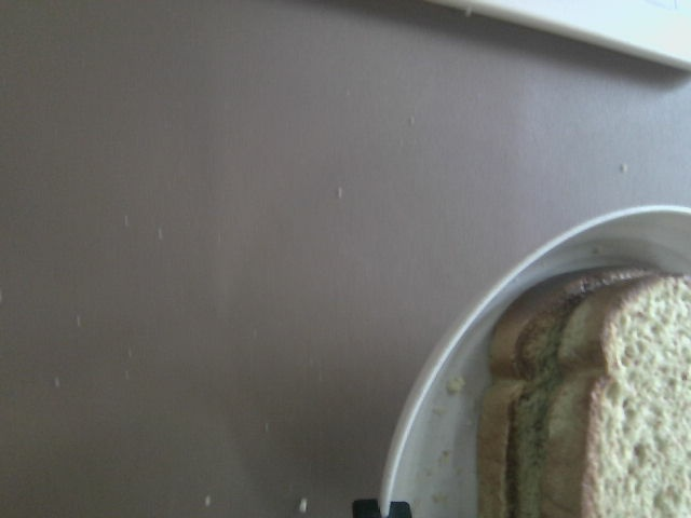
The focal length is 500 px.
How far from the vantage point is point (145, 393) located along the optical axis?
0.623 ft

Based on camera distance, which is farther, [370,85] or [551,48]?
[551,48]

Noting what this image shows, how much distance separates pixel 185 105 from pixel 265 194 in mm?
46

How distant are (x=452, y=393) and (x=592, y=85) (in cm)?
18.6

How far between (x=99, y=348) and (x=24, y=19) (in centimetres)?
12.3

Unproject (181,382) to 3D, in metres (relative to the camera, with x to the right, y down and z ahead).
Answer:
(-0.063, 0.047, 0.194)

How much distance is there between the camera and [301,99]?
212 mm

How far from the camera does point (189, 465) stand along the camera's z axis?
0.194 meters

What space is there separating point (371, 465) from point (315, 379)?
0.046 metres

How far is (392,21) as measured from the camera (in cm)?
22.4

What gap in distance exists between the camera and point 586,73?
0.256 meters

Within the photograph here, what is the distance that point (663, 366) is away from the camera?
15.3cm

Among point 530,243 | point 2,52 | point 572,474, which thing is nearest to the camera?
point 572,474

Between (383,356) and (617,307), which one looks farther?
(383,356)

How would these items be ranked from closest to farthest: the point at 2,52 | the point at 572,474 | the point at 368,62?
the point at 572,474 < the point at 2,52 < the point at 368,62

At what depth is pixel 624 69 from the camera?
263 millimetres

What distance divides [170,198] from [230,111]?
4.3cm

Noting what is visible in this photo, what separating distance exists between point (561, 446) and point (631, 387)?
27mm

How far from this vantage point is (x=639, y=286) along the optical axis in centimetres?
15.5

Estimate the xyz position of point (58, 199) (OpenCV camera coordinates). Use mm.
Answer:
(-105, -23, 184)

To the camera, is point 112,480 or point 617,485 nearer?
point 617,485

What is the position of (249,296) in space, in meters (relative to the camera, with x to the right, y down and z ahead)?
(-0.039, 0.014, 0.204)

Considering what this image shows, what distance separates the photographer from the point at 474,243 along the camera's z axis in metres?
0.237
